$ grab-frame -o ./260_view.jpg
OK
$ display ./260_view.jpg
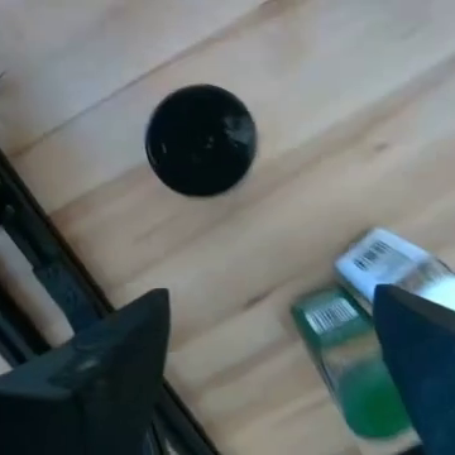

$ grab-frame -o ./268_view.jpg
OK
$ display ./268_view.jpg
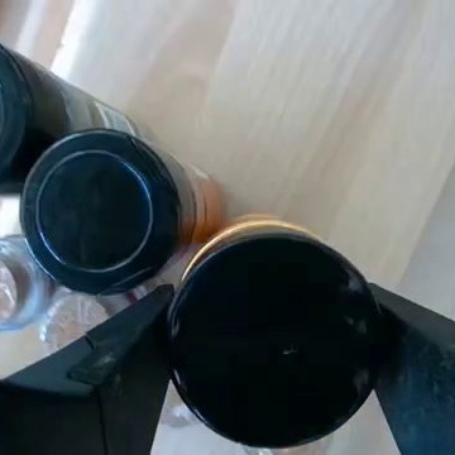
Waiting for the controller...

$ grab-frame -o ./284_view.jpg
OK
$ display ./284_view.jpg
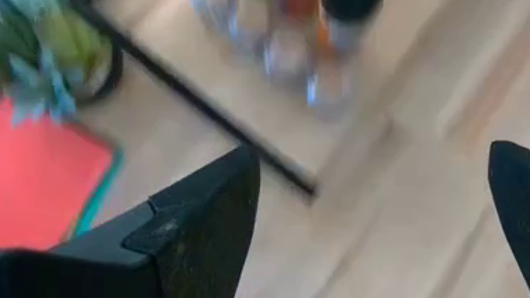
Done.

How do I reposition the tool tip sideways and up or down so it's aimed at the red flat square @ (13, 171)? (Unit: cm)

30 left, then 16 down

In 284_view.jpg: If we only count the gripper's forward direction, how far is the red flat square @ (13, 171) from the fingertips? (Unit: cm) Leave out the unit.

26

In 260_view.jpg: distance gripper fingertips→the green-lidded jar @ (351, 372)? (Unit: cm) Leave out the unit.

13

